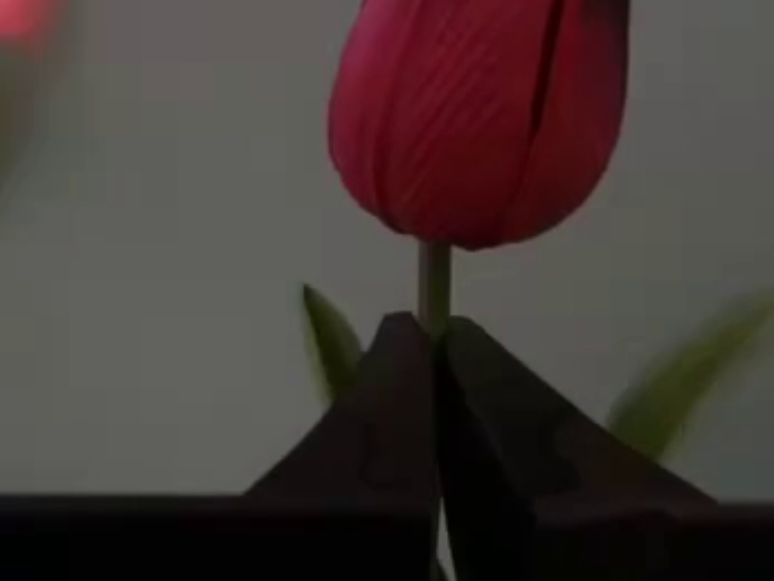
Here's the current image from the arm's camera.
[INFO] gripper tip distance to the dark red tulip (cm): 4.6
